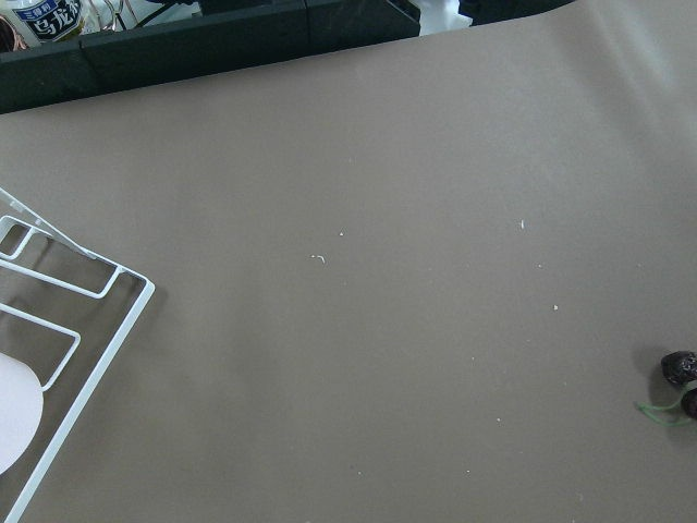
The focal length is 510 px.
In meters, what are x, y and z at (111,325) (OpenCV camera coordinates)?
(-0.175, 0.045, 0.373)

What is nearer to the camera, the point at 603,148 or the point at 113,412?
the point at 113,412

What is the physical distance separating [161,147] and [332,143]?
14.3cm

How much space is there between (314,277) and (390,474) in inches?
5.91

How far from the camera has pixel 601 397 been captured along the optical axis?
1.194 feet

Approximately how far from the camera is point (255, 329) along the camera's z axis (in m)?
0.374

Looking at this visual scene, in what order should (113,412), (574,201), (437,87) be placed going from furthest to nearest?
(437,87)
(574,201)
(113,412)

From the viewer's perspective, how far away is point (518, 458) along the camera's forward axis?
0.349 metres

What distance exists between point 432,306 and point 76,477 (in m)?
0.273

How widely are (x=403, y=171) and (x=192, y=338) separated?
0.213 m

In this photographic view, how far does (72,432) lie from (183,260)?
0.460 feet

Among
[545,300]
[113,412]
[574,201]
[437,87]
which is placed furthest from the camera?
[437,87]

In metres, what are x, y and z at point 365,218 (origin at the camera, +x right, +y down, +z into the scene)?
(0.013, -0.037, 0.406)

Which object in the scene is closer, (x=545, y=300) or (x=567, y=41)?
(x=545, y=300)

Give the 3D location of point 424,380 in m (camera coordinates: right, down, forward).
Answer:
(0.054, 0.084, 0.364)

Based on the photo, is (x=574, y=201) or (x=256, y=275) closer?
(x=256, y=275)

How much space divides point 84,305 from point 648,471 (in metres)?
0.420

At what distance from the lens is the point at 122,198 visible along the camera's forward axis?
1.332 ft

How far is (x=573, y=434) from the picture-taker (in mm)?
355

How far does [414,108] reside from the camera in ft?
1.448

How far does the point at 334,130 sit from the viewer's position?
432 millimetres

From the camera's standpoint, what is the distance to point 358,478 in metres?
0.342

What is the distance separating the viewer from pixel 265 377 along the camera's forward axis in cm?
36.2
